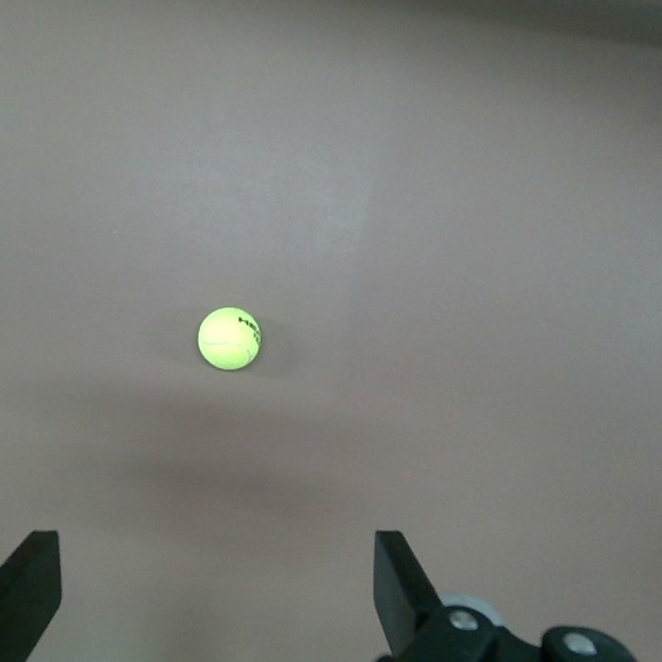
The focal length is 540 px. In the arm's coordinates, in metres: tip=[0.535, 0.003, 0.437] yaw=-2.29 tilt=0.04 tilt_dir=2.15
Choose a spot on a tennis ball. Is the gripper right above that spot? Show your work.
Tennis ball: at (228, 331)
Spot straight below the gripper: (247, 348)
Gap right in the picture ≈ -0.019 m
Gap up in the picture ≈ 0.018 m
Picture right, in the arm's axes = (cos(yaw), sin(yaw)) = (cos(-2.29), sin(-2.29)) = (-0.659, -0.752)
Picture up, in the arm's axes = (-sin(yaw), cos(yaw)) = (0.752, -0.659)
Move = gap right * picture right + gap up * picture up = -0.019 * (-0.659, -0.752) + 0.018 * (0.752, -0.659) = (0.026, 0.002) m
Target = tip + move = (0.535, 0.003) + (0.026, 0.002) = (0.561, 0.005) m
Distance to move = sqrt(0.026^2 + 0.002^2) = 0.026 m
Lined up (within 0.02 m)? 0.026 >= 0.02, so no
